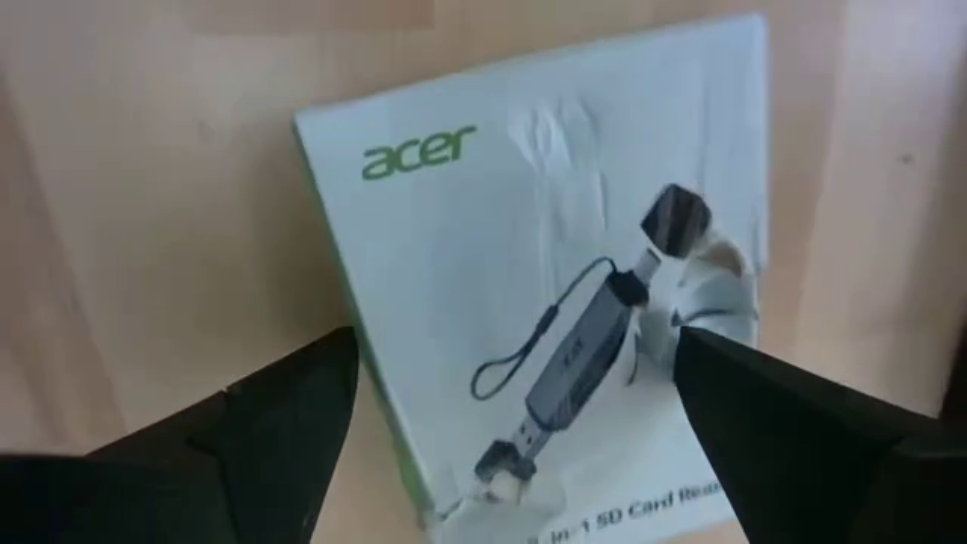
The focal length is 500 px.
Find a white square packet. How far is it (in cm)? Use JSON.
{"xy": [528, 272], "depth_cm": 9.5}
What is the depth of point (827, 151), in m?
0.114
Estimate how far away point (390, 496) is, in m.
0.124
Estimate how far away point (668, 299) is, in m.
0.103
